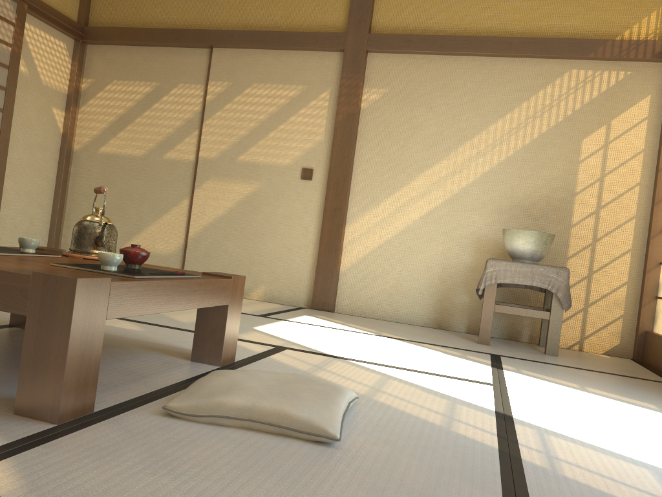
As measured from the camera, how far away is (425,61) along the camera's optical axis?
476 cm

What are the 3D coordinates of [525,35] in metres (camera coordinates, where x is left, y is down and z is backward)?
(-1.55, -1.69, -4.56)

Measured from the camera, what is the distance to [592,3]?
14.6 ft

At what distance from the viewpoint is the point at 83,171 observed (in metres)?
5.61

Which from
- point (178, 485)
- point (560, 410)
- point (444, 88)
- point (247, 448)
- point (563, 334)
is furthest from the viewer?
point (444, 88)

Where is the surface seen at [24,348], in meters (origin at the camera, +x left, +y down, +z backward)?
(0.74, 0.24, -1.39)

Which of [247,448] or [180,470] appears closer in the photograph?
[180,470]

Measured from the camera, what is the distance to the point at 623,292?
14.1 ft

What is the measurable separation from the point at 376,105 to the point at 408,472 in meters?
3.92

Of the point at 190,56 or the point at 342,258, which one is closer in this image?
the point at 342,258

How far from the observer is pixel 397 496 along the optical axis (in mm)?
1199

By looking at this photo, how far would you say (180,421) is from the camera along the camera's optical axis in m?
1.49

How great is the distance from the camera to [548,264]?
4.45m

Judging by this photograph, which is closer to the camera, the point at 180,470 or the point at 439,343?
the point at 180,470

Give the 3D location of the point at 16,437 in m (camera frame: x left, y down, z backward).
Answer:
(0.68, 0.41, -1.25)

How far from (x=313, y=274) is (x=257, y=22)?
91.6 inches

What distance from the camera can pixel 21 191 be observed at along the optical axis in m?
5.17

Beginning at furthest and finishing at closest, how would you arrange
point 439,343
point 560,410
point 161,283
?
point 439,343 → point 560,410 → point 161,283

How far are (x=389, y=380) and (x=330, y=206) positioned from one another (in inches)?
105

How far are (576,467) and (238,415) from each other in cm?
92

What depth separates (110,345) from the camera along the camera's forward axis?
232 cm

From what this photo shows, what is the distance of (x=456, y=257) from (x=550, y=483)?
3.31 m

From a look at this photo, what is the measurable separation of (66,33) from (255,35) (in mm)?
1861
